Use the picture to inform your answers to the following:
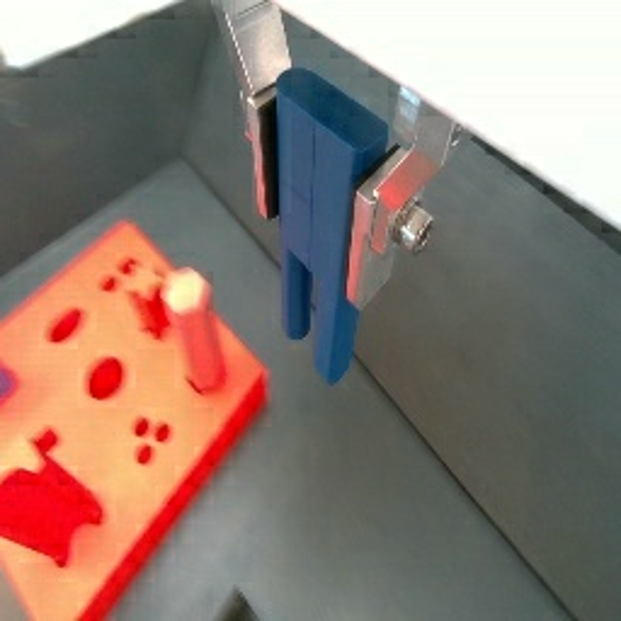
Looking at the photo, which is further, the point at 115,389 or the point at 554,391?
the point at 115,389

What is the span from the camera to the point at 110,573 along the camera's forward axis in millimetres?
295

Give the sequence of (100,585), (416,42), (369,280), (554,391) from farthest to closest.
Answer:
1. (554,391)
2. (100,585)
3. (369,280)
4. (416,42)

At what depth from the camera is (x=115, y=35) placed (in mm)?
456

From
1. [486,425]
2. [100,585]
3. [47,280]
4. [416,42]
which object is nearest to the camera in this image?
[416,42]

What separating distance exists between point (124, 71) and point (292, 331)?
437 millimetres

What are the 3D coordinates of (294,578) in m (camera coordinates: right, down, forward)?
(-0.008, 0.183, 0.343)

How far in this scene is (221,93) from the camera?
0.526 meters

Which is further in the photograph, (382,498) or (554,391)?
(382,498)

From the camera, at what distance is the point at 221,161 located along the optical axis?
20.92 inches

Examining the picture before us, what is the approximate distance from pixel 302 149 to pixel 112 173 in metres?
0.480

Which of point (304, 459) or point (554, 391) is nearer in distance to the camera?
point (554, 391)

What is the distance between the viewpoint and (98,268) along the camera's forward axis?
16.50 inches

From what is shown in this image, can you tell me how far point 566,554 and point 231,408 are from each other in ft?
1.040

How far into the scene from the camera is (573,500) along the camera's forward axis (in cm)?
32.9

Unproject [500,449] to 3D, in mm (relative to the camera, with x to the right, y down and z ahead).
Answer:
(189, 100, 359)

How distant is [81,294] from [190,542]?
22.5cm

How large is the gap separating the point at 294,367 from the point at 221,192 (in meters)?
0.226

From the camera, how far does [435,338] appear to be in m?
0.387

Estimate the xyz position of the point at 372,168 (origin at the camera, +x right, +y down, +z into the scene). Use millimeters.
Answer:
(20, -31, 109)

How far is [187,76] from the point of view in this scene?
535 mm

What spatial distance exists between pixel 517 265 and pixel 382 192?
29.9 centimetres

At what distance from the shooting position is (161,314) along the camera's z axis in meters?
0.372
